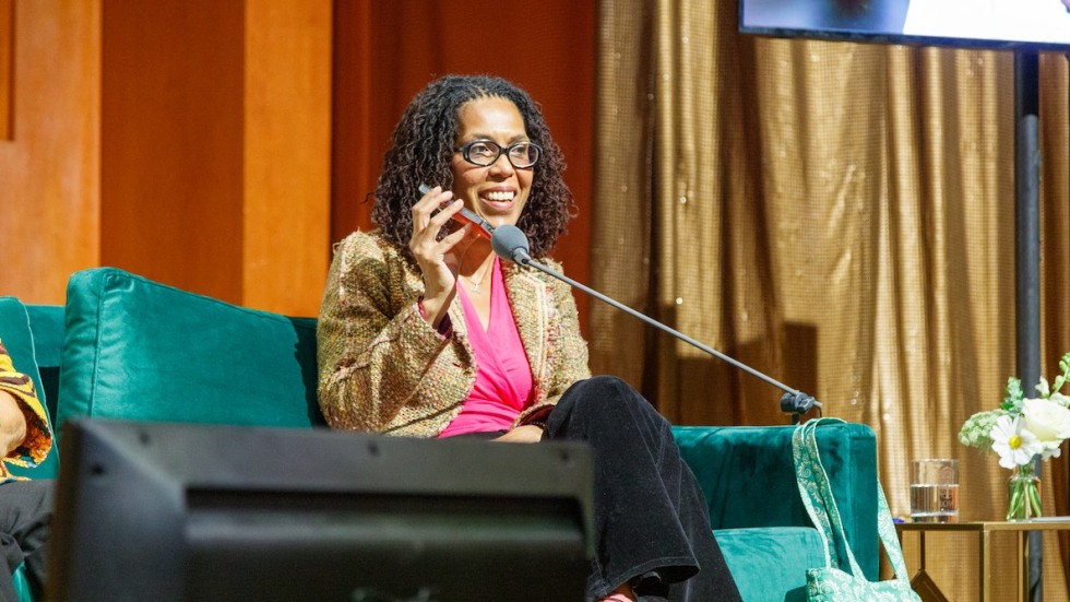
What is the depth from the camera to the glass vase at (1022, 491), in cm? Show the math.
Opposite edges: (1021, 465), (1025, 520)
Real size across the view: about 10.4 cm
Apparent size = sqrt((1025 - 1021)^2 + (520 - 465)^2) = 55 px
Focal length: about 2610 px
Depth = focal length * real size / apparent size = 2610 * 10.4 / 55 = 493.5 cm
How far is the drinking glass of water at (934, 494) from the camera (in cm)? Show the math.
Opposite edges: (934, 458), (934, 522)
Real size across the view: about 12.0 cm
Apparent size = 522 - 458 = 64 px
Depth = focal length * real size / apparent size = 2610 * 12.0 / 64 = 489.4 cm
